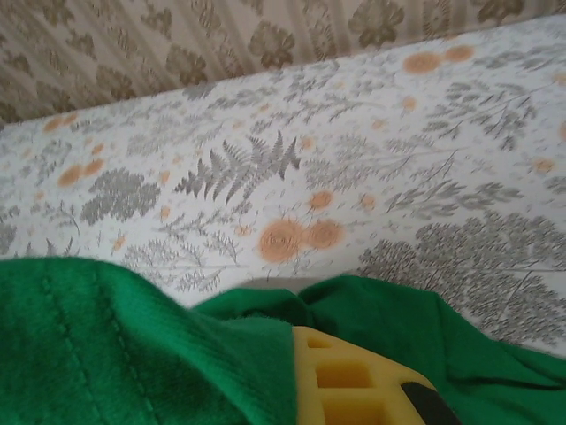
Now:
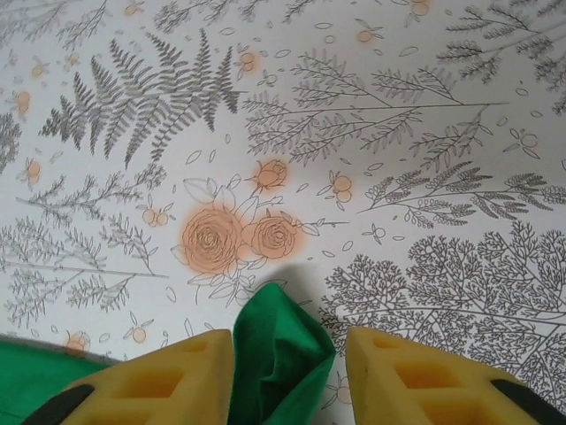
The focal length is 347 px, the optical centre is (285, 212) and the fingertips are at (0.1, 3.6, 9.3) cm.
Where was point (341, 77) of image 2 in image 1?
[364, 145]
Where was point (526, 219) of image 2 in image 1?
[493, 208]
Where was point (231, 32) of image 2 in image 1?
[296, 130]
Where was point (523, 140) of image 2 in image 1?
[482, 165]
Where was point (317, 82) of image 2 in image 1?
[349, 149]
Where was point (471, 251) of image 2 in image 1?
[459, 230]
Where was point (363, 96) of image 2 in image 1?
[378, 153]
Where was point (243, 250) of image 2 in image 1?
[302, 245]
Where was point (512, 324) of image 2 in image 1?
[496, 274]
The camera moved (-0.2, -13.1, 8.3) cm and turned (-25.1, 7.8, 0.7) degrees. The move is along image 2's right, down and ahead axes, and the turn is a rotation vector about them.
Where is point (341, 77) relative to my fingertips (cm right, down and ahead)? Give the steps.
Same point in image 1: (364, 145)
Lens distortion: small
Without the rotation = (364, 145) rotated by (25.1, -7.8, -0.7) degrees = (324, -37)
Disparity in y = -37 - 77 = -114 px
Pixels from centre = -37 - 212 = -249 px
Depth = (focal length · move down - pixels from centre · move ahead) / disparity = (347 · (-13.1) - (-249) · 8.3) / (-114) = (-4545.7 - (-2066.7)) / (-114) = -2479 / (-114) = 21.7 cm
Right of the camera = (x - centre x) · depth / focal length = (341 - 285) · 21.7 / 347 = 3.5 cm
Down from the camera = (y - centre y) · depth / focal length = (77 - 212) · 21.7 / 347 = -8.4 cm
Offset = (right, down, depth) - fingertips = (3.5, -8.4, 21.7) - (0.1, 3.6, 9.3) = (3.4, -12.0, 12.4) cm
Between the fingers? no
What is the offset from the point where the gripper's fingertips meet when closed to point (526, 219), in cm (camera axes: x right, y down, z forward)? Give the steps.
Same point in image 1: (493, 208)
Lens distortion: small
Without the rotation = (493, 208) rotated by (25.1, -7.8, -0.7) degrees = (450, 48)
Disparity in y = 48 - 219 = -171 px
Pixels from centre = 48 - 212 = -164 px
Depth = (focal length · move down - pixels from centre · move ahead) / disparity = (347 · (-13.1) - (-164) · 8.3) / (-171) = (-4545.7 - (-1361.2)) / (-171) = -3184.5 / (-171) = 18.6 cm
Right of the camera ≈ 13.1 cm
Down from the camera ≈ 0.4 cm
Offset = (right, down, depth) - fingertips = (13.1, 0.4, 18.6) - (0.1, 3.6, 9.3) = (13.0, -3.2, 9.3) cm
Between the fingers? no
